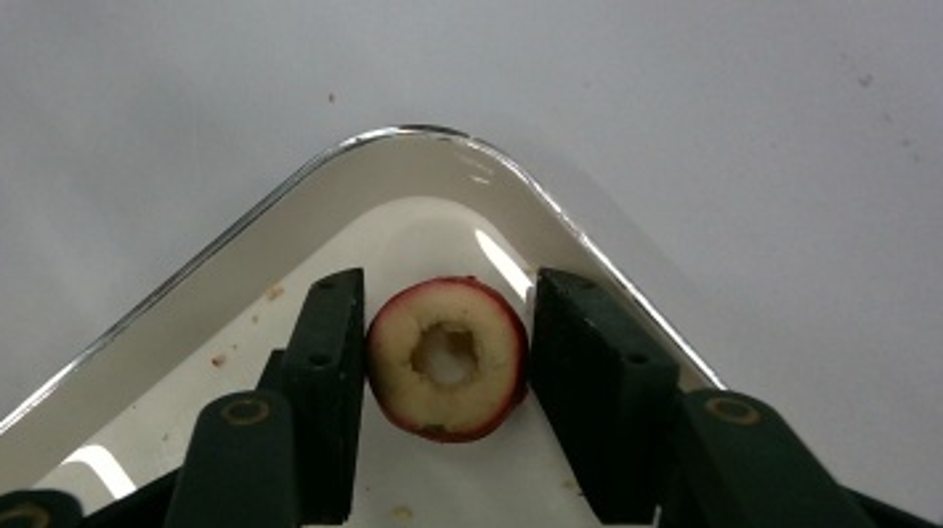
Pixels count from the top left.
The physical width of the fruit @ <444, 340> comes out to 0.023 meters.
